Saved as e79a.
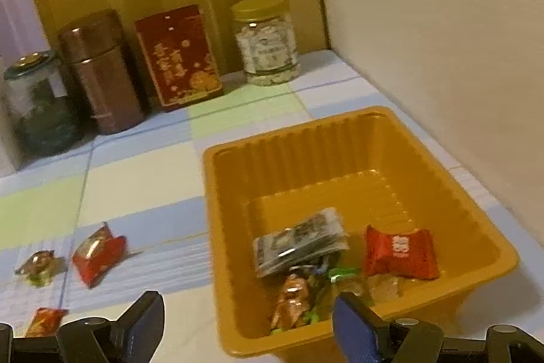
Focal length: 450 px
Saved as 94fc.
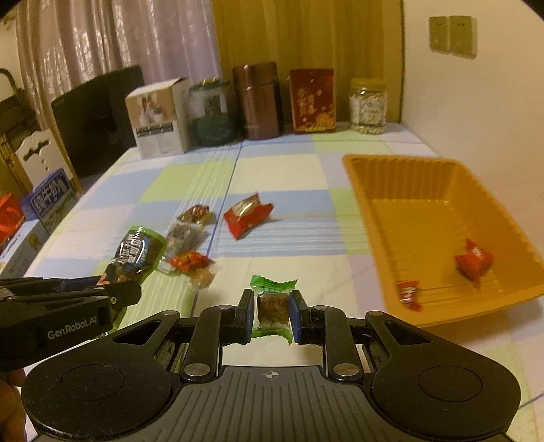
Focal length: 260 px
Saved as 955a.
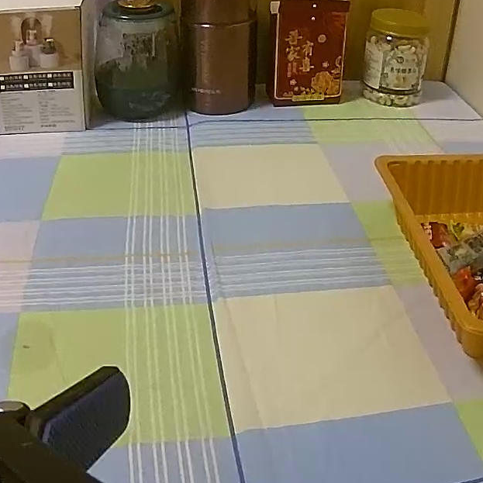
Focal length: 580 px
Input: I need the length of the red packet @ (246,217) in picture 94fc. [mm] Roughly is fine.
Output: About 58 mm
